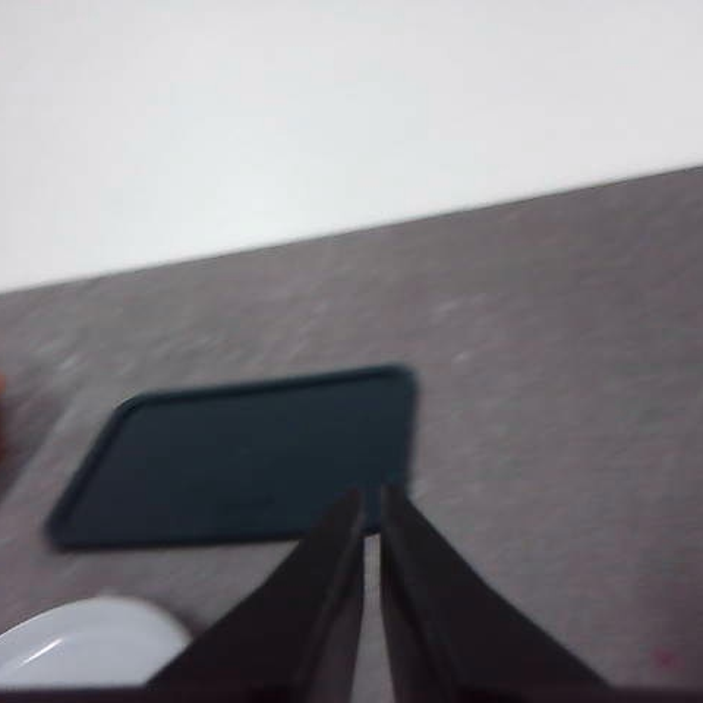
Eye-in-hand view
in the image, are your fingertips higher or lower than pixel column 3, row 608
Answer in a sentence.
In the image, the fingertips appear higher than pixel column 3, row 608.

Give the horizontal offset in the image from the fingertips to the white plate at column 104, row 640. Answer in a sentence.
Lining my fingers up with the white plate at column 104, row 640 takes a sideways move of 15.4 cm to the left.

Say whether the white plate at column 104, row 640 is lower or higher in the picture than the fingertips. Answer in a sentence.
The white plate at column 104, row 640 is lower in the picture.

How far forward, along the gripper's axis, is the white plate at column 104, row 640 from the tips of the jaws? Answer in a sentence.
Moving straight along its axis, the tool tip reaches the level of the white plate at column 104, row 640 after 19.4 cm.

